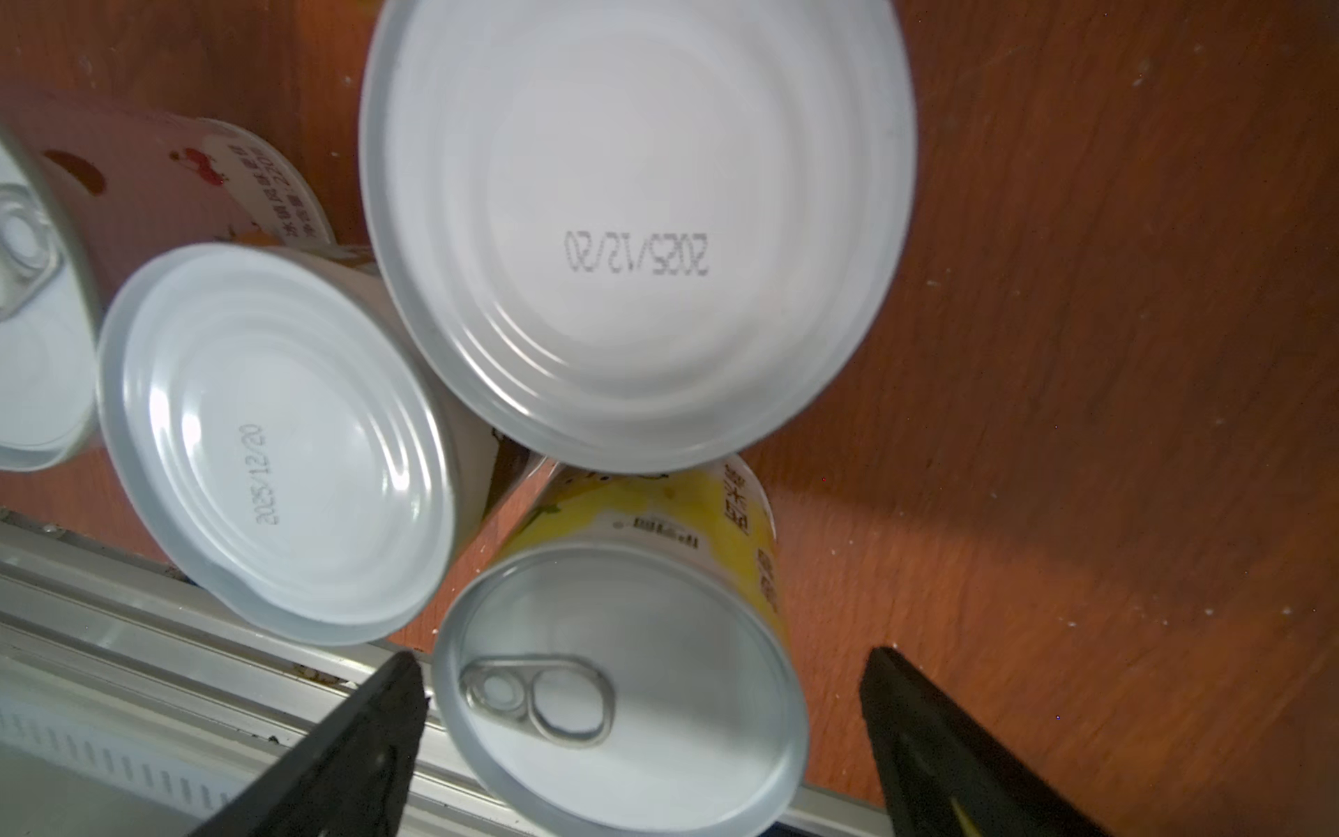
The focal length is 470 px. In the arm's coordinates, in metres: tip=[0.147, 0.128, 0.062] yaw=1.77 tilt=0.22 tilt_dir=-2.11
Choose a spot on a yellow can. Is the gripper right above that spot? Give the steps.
Yellow can: at (623, 696)
Spot straight below the gripper: (636, 676)
Gap right in the picture ~ -0.002 m
Gap up in the picture ~ -0.002 m
Picture right, in the arm's axes = (cos(yaw), sin(yaw)) = (cos(1.77), sin(1.77)) = (-0.198, 0.980)
Picture up, in the arm's axes = (-sin(yaw), cos(yaw)) = (-0.980, -0.198)
Move = gap right * picture right + gap up * picture up = -0.002 * (-0.198, 0.980) + (-0.002) * (-0.980, -0.198) = (0.002, -0.002) m
Target = tip + move = (0.147, 0.128) + (0.002, -0.002) = (0.149, 0.126) m
Distance to move = sqrt(0.002**2 + (-0.002)**2) = 0.003 m
Lined up (within 0.02 m)? 0.003 < 0.02, so yes
